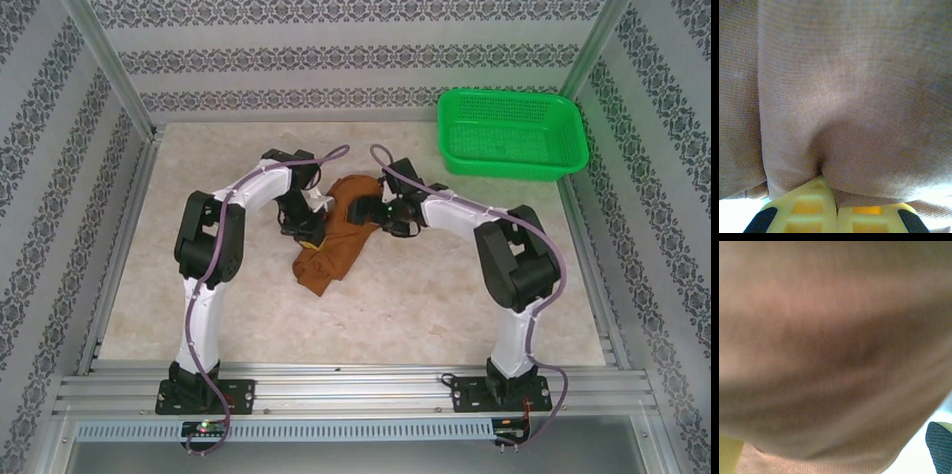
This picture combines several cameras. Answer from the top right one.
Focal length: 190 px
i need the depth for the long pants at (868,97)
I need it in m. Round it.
0.06 m from the camera.

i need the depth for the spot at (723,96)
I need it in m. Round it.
0.07 m from the camera.

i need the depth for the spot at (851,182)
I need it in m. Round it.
0.07 m from the camera.

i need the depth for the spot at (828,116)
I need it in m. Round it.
0.07 m from the camera.

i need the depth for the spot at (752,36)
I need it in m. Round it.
0.07 m from the camera.

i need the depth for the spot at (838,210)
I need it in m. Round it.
0.06 m from the camera.

